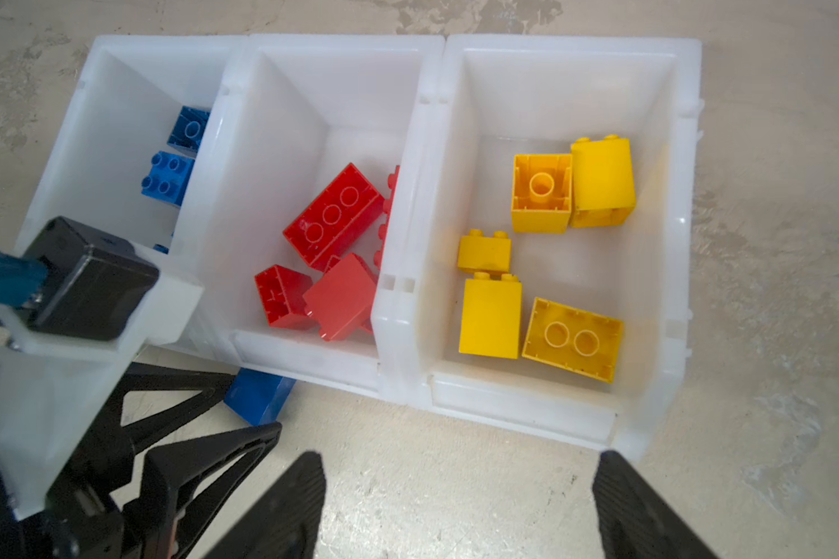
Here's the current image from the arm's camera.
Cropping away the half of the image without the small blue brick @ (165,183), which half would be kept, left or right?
Left
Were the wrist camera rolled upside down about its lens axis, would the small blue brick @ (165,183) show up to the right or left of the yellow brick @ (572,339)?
Right
